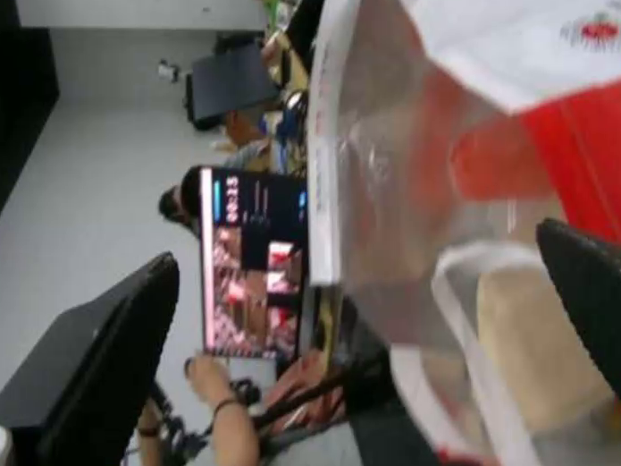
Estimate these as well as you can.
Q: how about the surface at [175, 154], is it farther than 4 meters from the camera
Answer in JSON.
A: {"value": true}
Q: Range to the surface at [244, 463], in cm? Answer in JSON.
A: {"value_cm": 81.8}
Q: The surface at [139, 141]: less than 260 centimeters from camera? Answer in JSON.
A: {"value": false}
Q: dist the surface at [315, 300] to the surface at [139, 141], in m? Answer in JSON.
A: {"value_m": 4.274}
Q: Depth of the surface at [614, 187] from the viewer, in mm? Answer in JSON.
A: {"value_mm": 198}
